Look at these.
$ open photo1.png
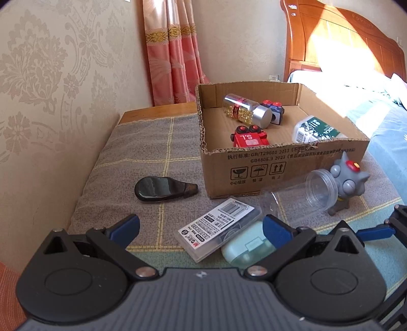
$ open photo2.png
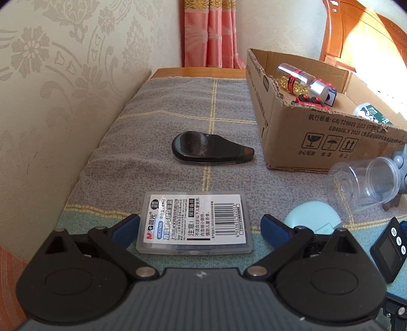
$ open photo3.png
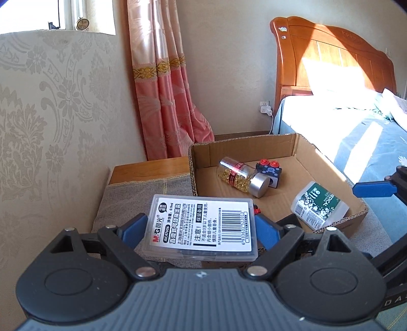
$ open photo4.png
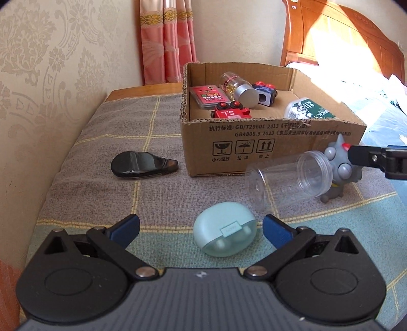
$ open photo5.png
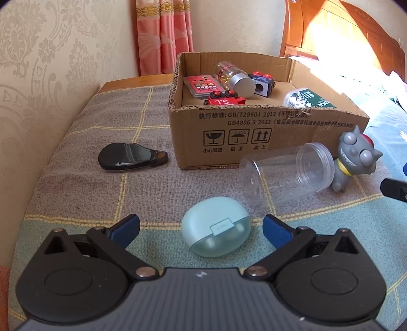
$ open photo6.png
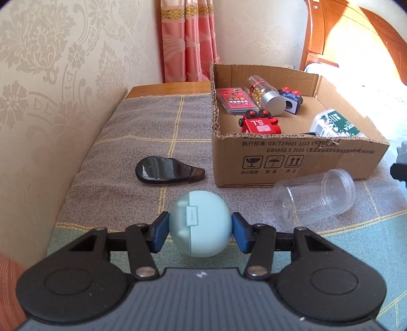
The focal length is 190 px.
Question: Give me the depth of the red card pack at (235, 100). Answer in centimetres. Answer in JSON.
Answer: {"value_cm": 31.6}

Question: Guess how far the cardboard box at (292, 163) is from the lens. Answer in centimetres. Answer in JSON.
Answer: {"value_cm": 19.3}

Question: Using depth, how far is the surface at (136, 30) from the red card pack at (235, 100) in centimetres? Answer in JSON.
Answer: {"value_cm": 40.8}

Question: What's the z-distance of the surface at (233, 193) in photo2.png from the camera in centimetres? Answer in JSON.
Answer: {"value_cm": 17.5}

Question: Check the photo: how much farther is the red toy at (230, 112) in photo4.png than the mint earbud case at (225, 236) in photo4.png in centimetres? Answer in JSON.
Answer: {"value_cm": 9.0}

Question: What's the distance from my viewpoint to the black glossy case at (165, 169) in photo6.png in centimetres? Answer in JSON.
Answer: {"value_cm": 23.5}

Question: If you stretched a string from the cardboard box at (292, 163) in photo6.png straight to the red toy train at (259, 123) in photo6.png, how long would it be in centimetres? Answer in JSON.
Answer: {"value_cm": 7.3}

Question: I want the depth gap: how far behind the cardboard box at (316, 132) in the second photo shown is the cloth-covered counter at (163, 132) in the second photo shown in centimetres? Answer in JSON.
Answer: {"value_cm": 7.6}

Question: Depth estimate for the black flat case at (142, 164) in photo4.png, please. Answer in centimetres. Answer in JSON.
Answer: {"value_cm": 23.1}

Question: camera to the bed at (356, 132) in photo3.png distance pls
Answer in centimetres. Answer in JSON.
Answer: {"value_cm": 75.3}

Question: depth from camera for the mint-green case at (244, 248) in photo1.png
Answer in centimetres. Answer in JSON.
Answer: {"value_cm": 17.5}

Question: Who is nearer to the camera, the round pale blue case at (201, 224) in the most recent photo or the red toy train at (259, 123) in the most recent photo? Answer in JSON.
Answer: {"value": "round pale blue case"}

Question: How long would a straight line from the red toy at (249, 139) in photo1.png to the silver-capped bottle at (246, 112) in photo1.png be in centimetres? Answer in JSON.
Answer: {"value_cm": 8.5}

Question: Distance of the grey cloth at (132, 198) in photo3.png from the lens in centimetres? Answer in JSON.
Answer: {"value_cm": 36.0}

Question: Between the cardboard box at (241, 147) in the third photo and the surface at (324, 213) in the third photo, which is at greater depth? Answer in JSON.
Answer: {"value": "cardboard box at (241, 147) in the third photo"}

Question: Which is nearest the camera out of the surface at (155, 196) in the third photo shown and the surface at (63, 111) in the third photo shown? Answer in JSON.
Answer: {"value": "surface at (155, 196) in the third photo shown"}

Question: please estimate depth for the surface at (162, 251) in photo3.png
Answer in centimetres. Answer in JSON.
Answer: {"value_cm": 12.5}

